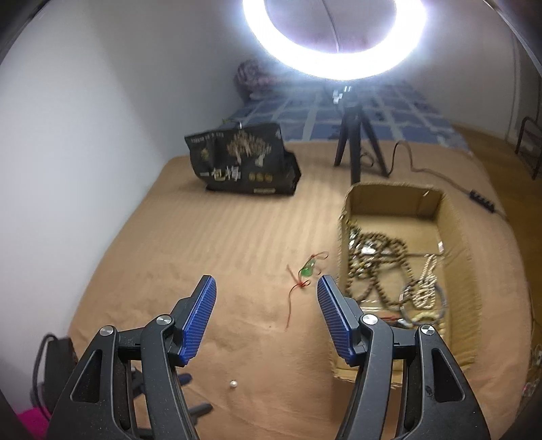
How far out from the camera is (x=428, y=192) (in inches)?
9.55

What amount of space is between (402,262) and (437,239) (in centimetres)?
8.0

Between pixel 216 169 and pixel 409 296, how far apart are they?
421 mm

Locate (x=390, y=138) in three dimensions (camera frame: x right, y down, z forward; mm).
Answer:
(343, -240, 470)

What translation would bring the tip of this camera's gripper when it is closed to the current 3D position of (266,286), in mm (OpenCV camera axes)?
(-1, 52, 160)

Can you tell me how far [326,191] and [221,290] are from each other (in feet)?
0.852

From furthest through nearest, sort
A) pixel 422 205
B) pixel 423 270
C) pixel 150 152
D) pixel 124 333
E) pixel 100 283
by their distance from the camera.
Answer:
pixel 150 152 > pixel 100 283 > pixel 422 205 > pixel 423 270 > pixel 124 333

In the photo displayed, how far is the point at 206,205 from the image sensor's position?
1.495ft

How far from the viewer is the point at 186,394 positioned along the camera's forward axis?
0.201 metres

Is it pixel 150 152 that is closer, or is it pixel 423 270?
pixel 423 270

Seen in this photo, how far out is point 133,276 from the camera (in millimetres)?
371

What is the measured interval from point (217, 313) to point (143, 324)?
0.155m

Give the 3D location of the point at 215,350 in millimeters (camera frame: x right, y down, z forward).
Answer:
(-69, 172, 241)

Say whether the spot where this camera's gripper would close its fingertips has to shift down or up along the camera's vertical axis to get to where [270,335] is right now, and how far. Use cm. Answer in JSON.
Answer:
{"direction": "down", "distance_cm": 10.5}

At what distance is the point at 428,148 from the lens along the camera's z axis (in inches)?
15.42

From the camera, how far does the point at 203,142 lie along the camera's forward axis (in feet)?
1.322

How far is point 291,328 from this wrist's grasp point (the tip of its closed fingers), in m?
0.148

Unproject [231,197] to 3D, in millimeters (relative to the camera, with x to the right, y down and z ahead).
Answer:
(-77, -60, 451)

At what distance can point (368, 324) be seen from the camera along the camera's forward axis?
0.070 metres

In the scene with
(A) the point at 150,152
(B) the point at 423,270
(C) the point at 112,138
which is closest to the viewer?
(B) the point at 423,270

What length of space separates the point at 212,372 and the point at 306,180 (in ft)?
1.265

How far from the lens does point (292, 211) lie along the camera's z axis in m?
0.374

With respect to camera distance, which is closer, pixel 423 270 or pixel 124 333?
pixel 124 333

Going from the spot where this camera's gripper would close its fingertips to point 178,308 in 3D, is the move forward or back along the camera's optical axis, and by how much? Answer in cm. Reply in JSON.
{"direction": "back", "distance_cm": 4.5}

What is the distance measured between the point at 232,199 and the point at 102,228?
1.312 ft

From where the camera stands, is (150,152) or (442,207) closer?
(442,207)

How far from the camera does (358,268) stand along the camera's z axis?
0.849 ft
